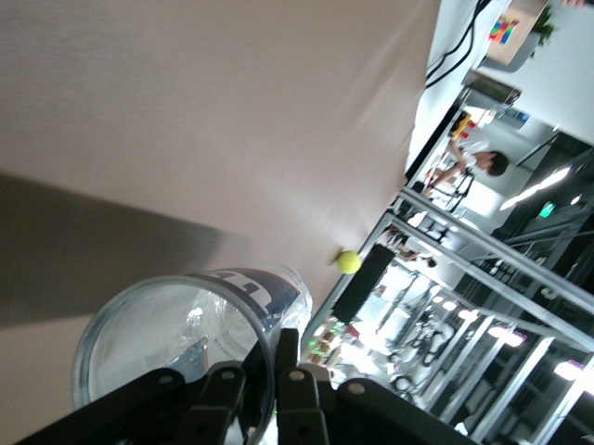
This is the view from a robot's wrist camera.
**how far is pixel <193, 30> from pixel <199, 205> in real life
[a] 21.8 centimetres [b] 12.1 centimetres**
[b]

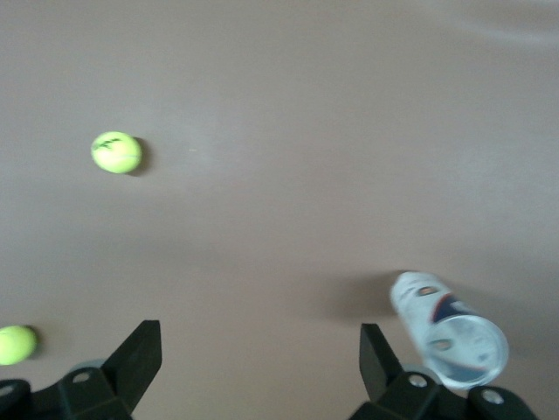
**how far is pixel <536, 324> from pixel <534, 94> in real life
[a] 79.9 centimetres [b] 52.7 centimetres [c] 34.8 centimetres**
[c]

